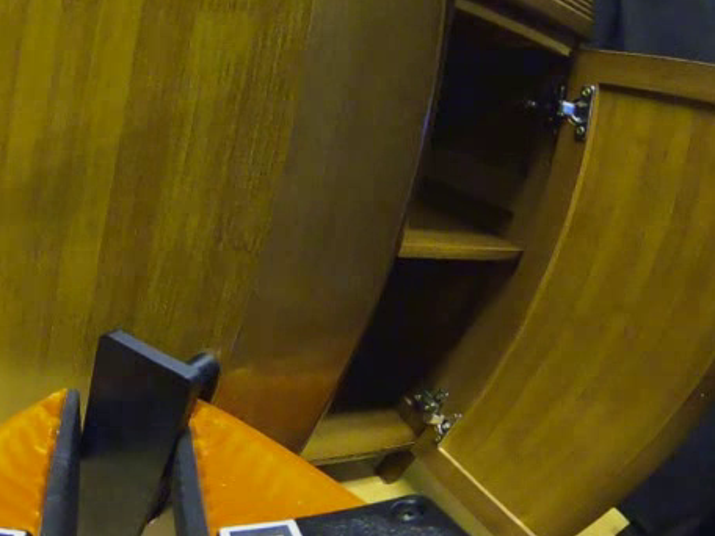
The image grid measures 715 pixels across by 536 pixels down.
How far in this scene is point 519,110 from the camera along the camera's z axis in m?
0.48

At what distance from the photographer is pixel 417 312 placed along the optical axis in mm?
623

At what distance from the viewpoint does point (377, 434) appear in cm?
56.5

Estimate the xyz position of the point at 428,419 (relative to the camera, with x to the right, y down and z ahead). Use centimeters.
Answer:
(9.7, 19.4, 56.1)

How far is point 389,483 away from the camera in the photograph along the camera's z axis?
24.18 inches

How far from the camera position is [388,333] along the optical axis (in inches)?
26.27

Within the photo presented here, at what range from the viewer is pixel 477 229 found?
52.3cm

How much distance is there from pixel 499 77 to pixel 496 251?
0.673ft

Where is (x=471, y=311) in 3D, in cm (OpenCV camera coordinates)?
(12.9, 5.6, 54.9)

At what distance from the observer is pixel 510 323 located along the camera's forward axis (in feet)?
1.64

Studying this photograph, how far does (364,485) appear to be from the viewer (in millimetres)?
603

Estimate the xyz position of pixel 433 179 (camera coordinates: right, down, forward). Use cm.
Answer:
(9.5, -11.2, 59.5)

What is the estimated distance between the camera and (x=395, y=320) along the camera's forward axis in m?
0.66
